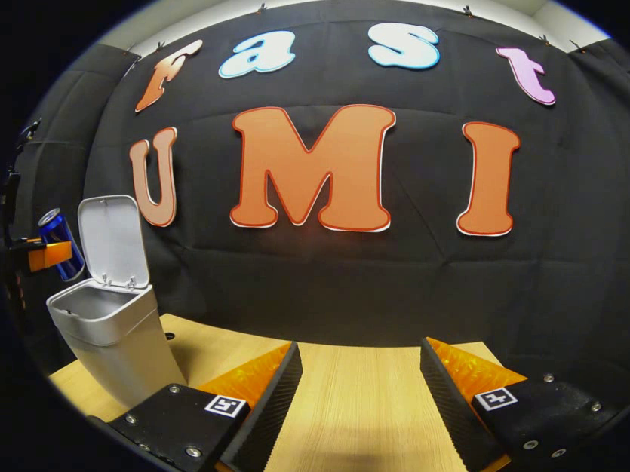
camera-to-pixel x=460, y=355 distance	98 mm.
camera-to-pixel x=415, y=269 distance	488 mm.
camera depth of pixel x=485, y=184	409 mm.
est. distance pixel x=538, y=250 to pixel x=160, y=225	1015 mm.
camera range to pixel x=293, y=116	465 mm.
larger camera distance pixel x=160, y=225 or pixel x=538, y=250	Pixel x=160, y=225.
